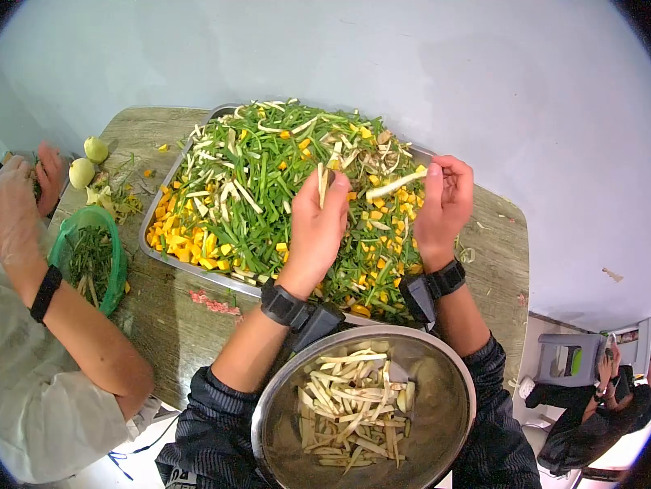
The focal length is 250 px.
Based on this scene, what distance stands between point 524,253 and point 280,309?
1.734 ft

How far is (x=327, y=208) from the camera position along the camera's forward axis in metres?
0.26

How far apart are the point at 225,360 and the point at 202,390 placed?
2.05 inches

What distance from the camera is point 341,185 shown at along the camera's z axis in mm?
263

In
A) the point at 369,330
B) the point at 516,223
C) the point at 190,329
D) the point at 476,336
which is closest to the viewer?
the point at 369,330

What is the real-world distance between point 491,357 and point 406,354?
132 mm

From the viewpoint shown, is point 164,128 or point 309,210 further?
point 164,128

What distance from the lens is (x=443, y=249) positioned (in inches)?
11.16

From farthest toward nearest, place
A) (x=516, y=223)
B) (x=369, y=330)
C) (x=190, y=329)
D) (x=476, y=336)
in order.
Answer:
(x=516, y=223), (x=190, y=329), (x=476, y=336), (x=369, y=330)

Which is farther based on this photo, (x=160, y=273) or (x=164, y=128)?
(x=164, y=128)

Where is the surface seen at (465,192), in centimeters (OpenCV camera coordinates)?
(16.1, -5.9, 25.0)

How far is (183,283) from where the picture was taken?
360 mm

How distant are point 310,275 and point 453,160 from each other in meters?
0.21

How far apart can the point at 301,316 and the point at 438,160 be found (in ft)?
0.79

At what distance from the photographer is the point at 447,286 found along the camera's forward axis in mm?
300

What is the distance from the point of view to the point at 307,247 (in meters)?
0.26

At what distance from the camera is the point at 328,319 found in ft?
0.88

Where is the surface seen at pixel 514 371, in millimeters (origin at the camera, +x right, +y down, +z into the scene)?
(383, 251, 344)

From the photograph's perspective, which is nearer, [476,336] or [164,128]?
[476,336]

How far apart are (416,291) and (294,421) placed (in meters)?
0.26

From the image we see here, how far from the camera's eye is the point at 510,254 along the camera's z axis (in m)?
0.43

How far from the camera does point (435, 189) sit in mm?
258

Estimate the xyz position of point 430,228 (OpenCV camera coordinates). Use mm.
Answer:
(125, -19, 277)
